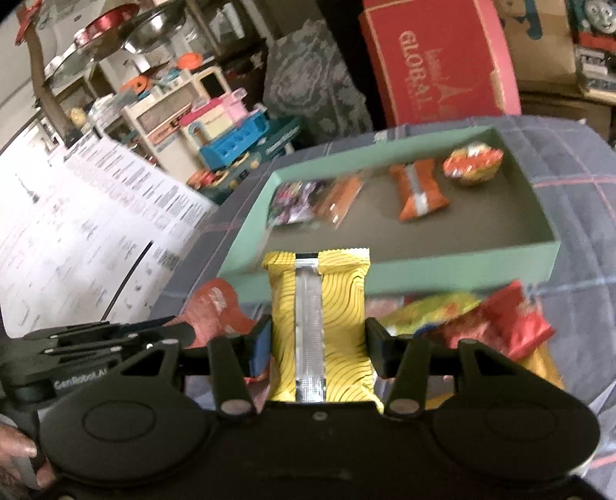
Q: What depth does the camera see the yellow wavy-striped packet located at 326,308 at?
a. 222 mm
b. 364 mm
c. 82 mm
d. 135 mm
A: d
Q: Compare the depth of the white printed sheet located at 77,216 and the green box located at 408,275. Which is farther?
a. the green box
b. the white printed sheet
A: b
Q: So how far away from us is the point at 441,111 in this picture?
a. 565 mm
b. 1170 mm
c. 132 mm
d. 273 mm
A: a
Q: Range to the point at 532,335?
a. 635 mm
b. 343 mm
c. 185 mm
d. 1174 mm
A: c
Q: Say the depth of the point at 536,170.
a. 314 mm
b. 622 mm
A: a
